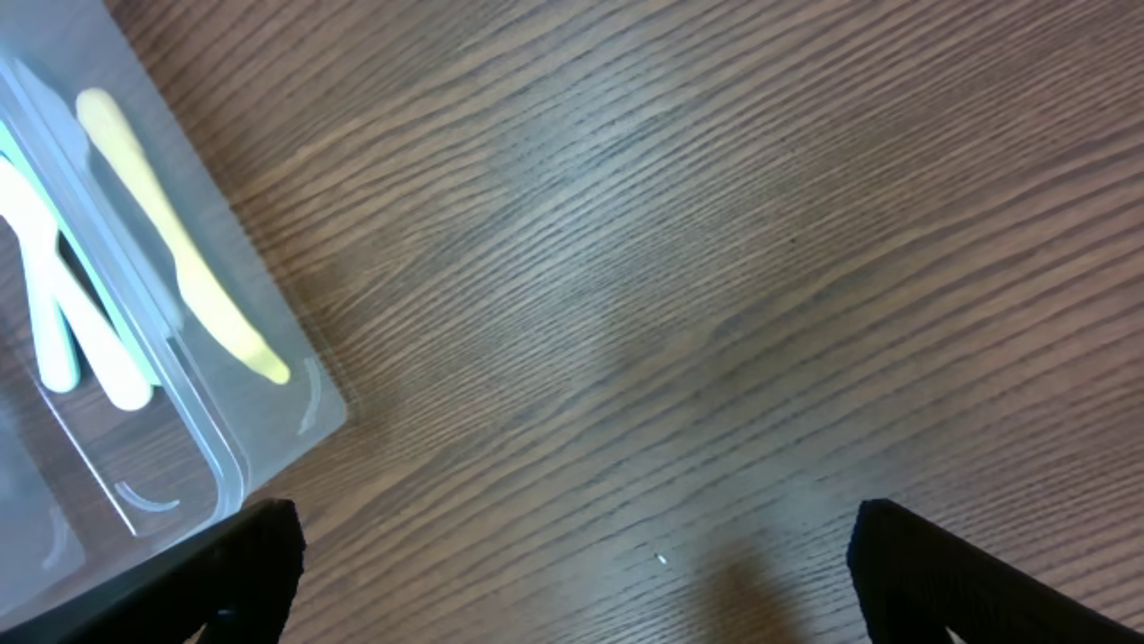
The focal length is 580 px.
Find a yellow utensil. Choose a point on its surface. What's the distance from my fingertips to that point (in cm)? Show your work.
Where the fingertips would meet: pixel (565, 533), depth ≈ 9.5 cm
Yellow utensil: pixel (208, 301), depth ≈ 28.7 cm
Forward = object depth - fingertip depth = 28.7 - 9.5 = 19.2 cm
Right of the fingertips ≈ -17.8 cm
Down from the fingertips ≈ -4.4 cm
Distance = √(forward² + right² + down²) = √(19.2² + (-17.8)² + (-4.4)²) = 26.5 cm
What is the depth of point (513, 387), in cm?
27.9
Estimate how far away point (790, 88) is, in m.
0.242
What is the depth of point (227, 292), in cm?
28.9
